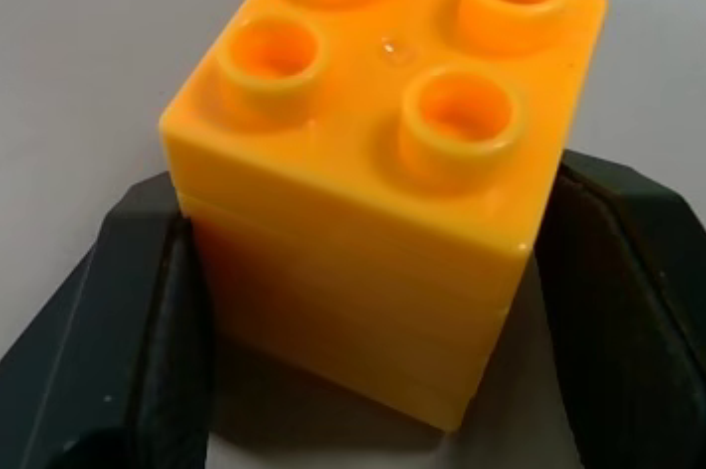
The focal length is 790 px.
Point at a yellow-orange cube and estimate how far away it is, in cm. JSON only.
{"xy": [382, 161], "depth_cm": 6.9}
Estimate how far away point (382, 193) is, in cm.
6.7
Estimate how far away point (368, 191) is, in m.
0.07
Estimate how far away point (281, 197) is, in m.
0.07
